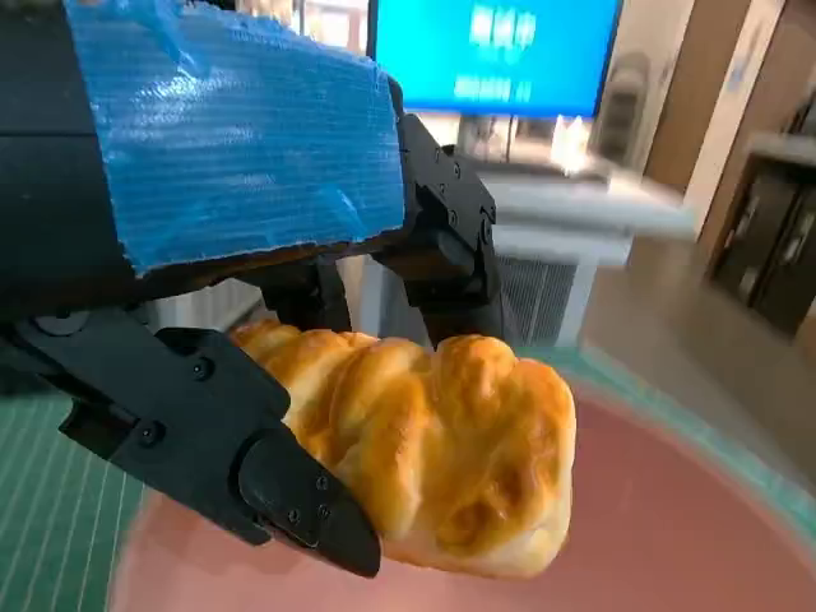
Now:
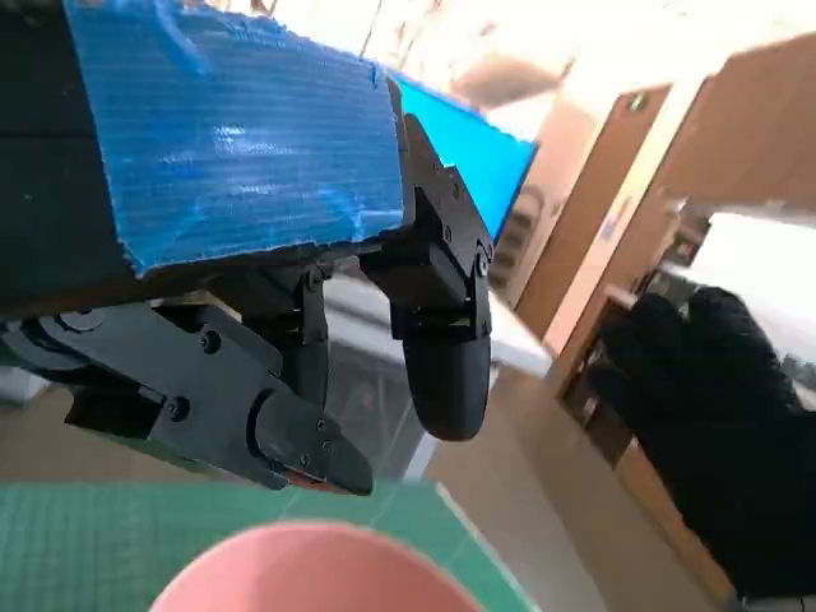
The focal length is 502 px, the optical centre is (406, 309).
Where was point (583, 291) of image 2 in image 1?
[715, 159]
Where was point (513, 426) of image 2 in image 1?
[658, 318]
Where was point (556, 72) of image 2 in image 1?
out of view
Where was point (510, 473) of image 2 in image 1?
[664, 366]
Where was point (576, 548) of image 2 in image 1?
[761, 433]
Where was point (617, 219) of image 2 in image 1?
[747, 61]
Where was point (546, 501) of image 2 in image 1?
[713, 389]
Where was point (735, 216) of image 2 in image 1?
out of view
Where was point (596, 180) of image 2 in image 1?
[711, 17]
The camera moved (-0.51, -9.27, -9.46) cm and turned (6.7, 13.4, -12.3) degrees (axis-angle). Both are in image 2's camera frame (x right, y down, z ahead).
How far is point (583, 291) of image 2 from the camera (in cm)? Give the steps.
Match in image 1: (715, 159)
Lens distortion: small
Without the rotation = (715, 159) rotated by (-6.7, -13.4, 12.3) degrees = (583, 282)
Disparity in y = 282 - 291 = -9 px, too small to triangulate
Depth by eye ≈ 353.0 cm
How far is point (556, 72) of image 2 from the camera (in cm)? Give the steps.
Match in image 1: out of view, so can't triangulate
Depth by eye ≈ 412.4 cm
